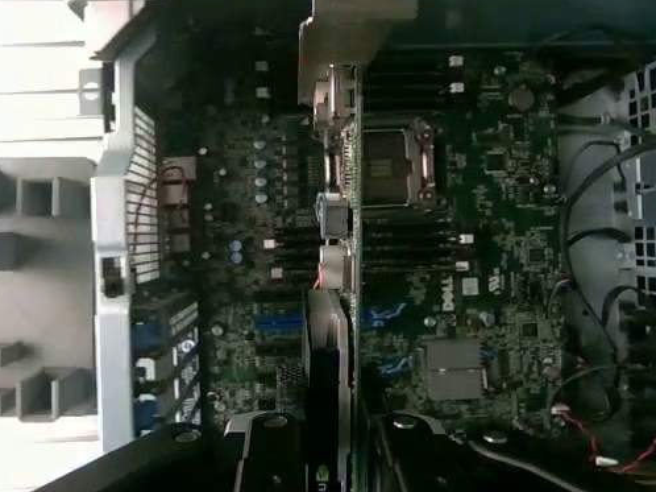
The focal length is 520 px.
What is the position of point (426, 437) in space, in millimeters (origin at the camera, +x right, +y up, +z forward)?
(19, -37, 103)

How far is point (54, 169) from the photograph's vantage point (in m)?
0.407

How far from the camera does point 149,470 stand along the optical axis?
8.6 cm

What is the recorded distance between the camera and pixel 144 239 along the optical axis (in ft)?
1.076

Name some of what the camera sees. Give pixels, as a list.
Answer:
- grey metal bracket [355,8]
- gpu [331,206]

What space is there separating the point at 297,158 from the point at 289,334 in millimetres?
136

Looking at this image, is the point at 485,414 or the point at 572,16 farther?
the point at 485,414

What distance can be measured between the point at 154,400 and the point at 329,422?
18.7 cm

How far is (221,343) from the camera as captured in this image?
40.2 cm

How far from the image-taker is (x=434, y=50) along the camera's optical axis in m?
0.400

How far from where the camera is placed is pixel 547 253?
413 mm

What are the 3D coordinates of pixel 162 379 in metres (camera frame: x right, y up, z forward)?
(-0.095, -0.077, 0.297)

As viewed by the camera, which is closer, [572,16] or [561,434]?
[572,16]

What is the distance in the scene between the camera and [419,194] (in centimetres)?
40.0

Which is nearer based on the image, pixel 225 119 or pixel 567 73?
pixel 225 119

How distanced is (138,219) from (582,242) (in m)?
0.340

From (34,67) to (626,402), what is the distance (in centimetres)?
53.0

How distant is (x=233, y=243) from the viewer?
1.280 feet
